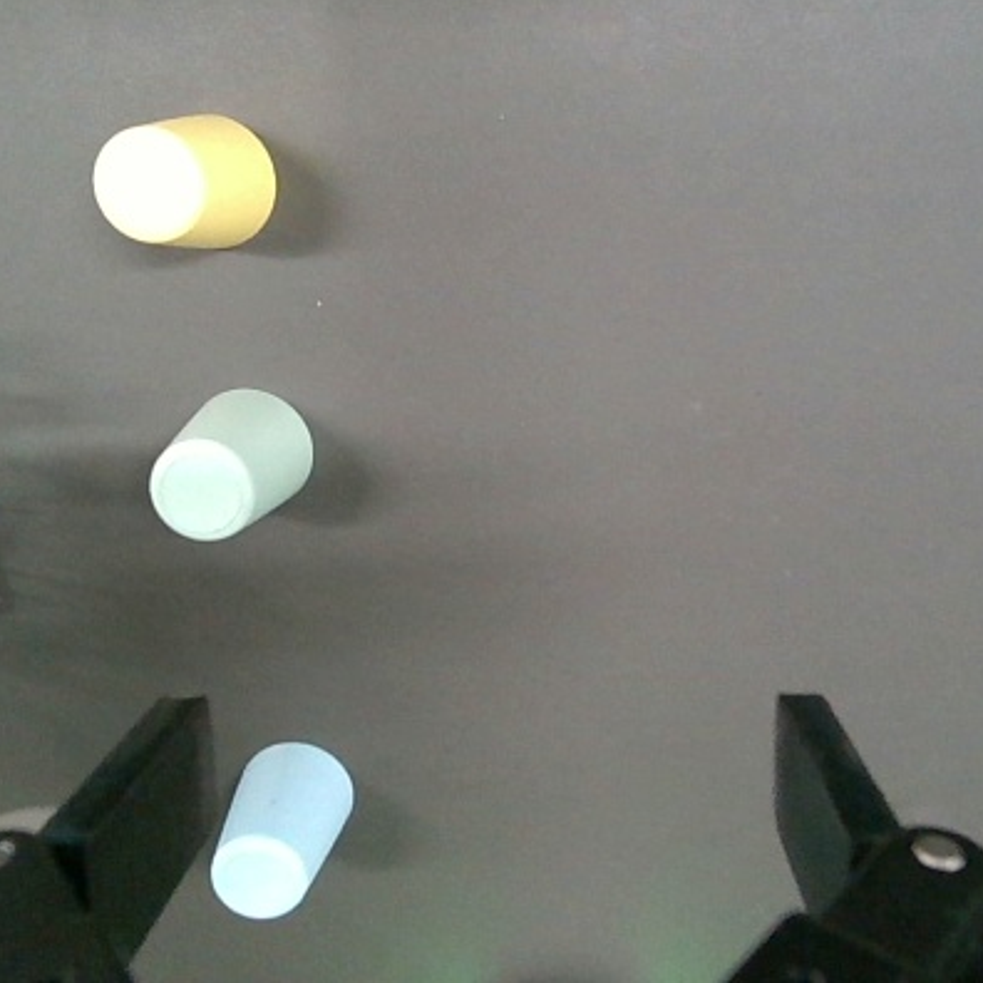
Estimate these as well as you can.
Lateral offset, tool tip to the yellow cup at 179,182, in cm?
left 16.1
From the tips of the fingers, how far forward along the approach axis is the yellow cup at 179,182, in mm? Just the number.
323
